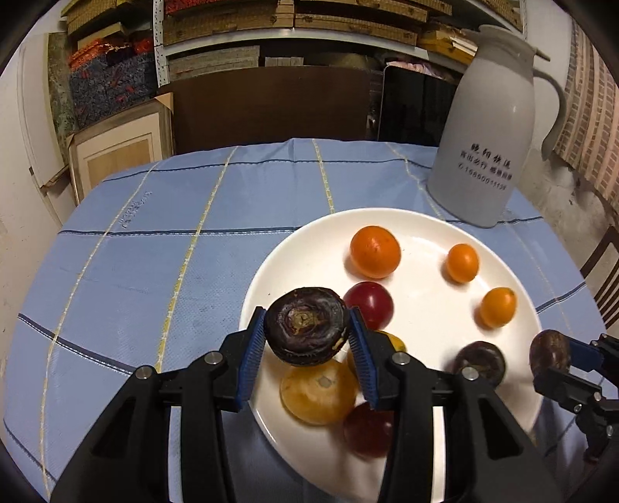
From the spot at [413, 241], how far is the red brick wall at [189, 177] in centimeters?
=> I can't find the red brick wall in this picture.
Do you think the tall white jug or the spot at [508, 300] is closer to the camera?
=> For the tall white jug versus the spot at [508, 300], closer to the camera is the spot at [508, 300].
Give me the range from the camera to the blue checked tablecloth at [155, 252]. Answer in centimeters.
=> The blue checked tablecloth at [155, 252] lies at roughly 22.6 centimetres from the camera.
